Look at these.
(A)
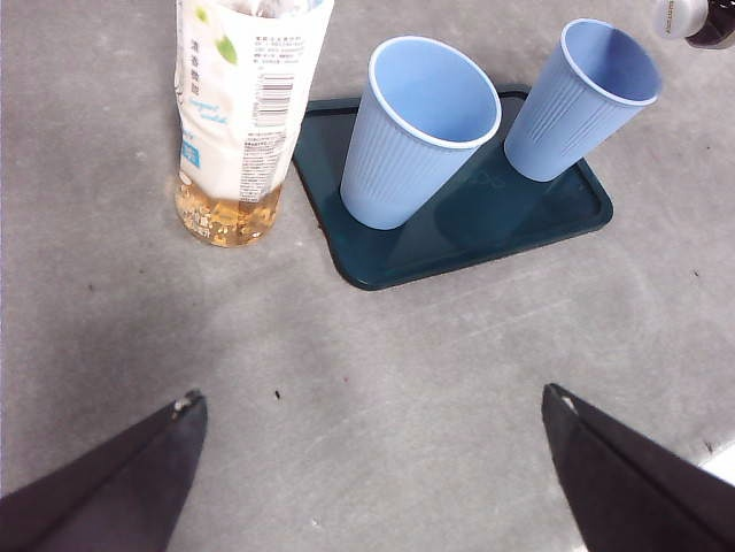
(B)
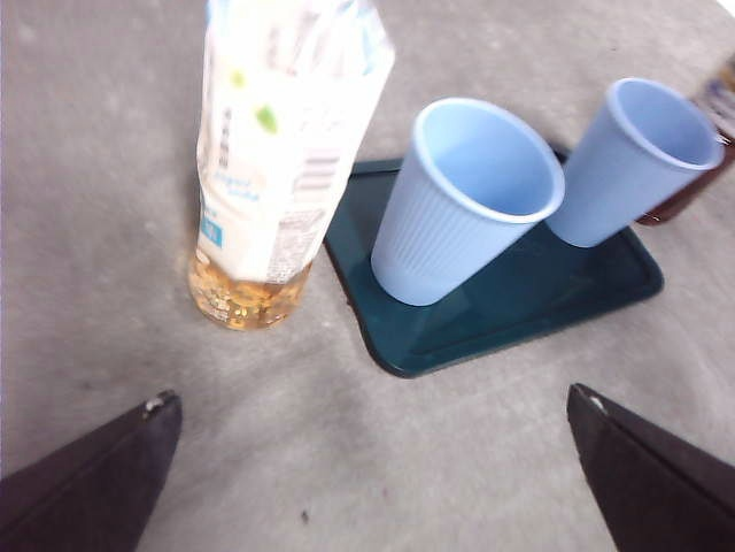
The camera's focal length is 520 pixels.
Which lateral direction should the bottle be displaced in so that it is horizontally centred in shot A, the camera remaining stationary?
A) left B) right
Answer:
A
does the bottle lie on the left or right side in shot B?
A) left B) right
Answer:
A
